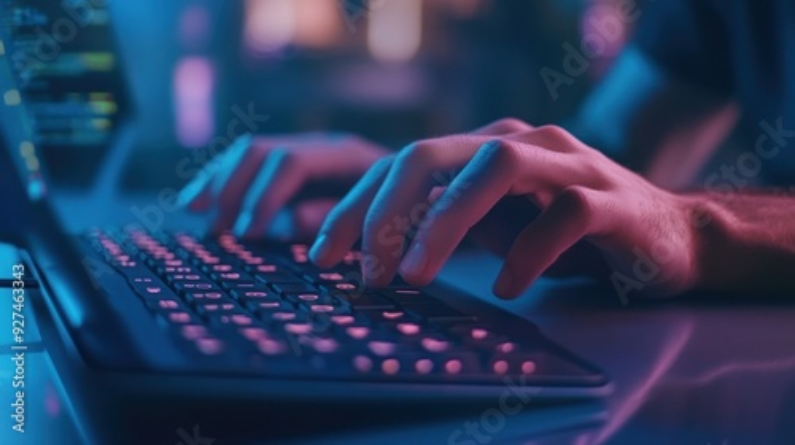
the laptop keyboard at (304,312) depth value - 74.7 cm
